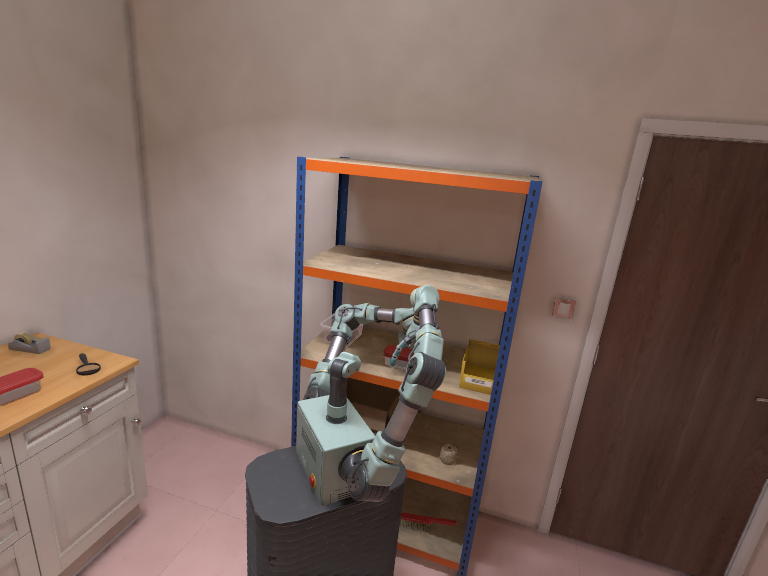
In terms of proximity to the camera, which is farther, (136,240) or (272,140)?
(136,240)

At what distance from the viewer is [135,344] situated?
2613mm

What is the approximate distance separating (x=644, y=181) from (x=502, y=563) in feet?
6.089

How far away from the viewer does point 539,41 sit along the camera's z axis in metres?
1.695

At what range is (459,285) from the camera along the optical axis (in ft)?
5.563

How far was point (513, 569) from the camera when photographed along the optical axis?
2.065 m

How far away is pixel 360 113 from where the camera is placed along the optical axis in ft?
6.510

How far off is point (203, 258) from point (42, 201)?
76.6cm

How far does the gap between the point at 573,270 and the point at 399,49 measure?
4.001 feet

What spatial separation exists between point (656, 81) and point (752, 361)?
119.5cm

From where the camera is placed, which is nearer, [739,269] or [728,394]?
[739,269]

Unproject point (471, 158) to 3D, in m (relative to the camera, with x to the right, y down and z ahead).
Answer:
(0.384, -0.568, 1.891)

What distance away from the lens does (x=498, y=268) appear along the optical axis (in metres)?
1.987

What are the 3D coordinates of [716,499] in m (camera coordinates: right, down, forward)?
(1.521, 0.968, 1.974)

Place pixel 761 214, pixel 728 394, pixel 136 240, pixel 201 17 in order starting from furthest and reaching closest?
1. pixel 136 240
2. pixel 201 17
3. pixel 728 394
4. pixel 761 214

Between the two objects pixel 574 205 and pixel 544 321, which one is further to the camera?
pixel 544 321

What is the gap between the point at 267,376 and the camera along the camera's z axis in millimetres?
2580

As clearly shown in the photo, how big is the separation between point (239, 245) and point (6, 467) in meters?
1.341

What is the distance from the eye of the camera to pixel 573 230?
184.6cm

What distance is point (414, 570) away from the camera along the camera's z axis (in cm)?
201.7

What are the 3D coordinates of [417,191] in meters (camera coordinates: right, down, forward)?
(0.156, -0.448, 2.003)

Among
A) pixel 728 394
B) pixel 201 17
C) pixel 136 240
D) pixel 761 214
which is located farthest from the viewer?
pixel 136 240

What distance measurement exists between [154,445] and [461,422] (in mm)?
1882
